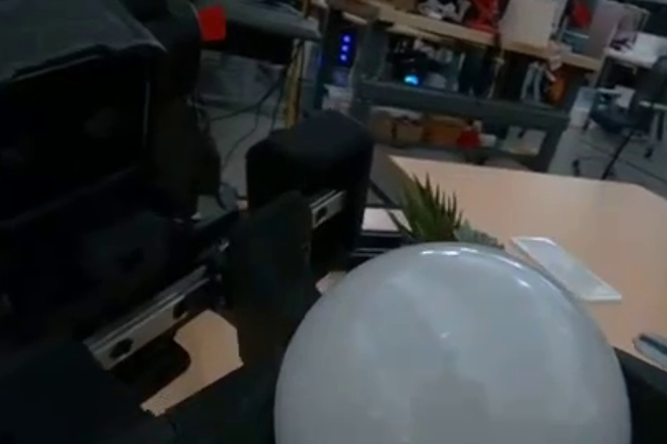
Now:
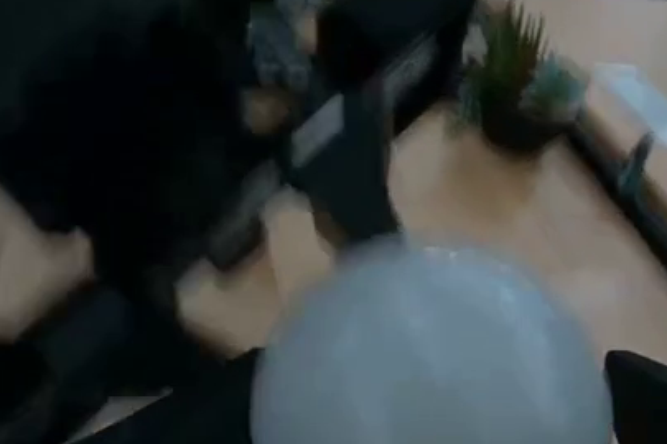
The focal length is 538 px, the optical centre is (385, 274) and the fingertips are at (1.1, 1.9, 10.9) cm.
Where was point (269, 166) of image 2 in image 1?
[197, 274]
